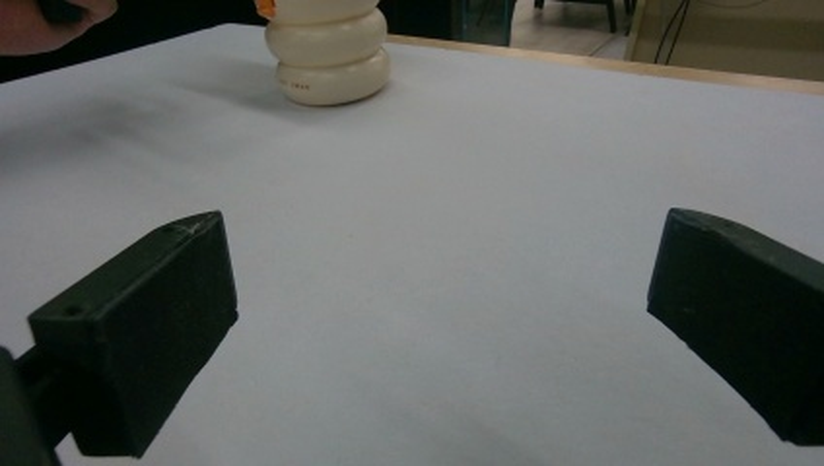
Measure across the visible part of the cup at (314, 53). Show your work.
Physical size ≈ 9.4 cm
Edge pixels: (273, 53), (385, 53)
Size in the image = 385 - 273 = 112 px
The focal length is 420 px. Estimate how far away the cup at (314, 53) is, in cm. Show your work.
Depth = focal length · physical size / size in the image = 420 · 9.4 / 112 = 35.2 cm
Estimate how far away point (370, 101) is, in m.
0.368
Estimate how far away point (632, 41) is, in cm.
135.1
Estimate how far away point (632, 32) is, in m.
1.349
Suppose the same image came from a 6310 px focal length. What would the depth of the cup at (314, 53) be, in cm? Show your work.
Depth = focal length · physical size / size in the image = 6310 · 9.4 / 112 = 529.6 cm
